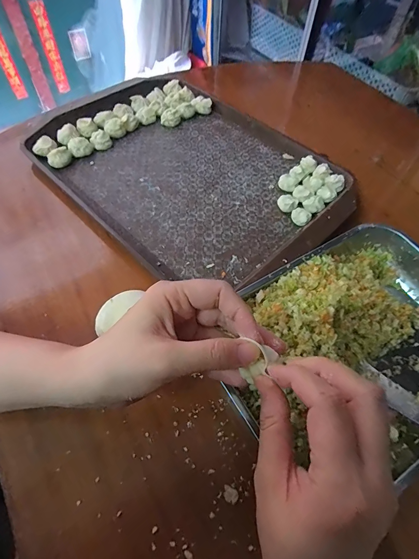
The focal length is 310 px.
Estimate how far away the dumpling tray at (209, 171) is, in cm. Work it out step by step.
Endpoints: (57, 114), (301, 254)
Actual size: about 38.4 cm
Apparent size = sqrt((301 - 57)^2 + (254 - 114)^2) = 281 px
Depth = focal length * actual size / apparent size = 310 * 38.4 / 281 = 42.4 cm
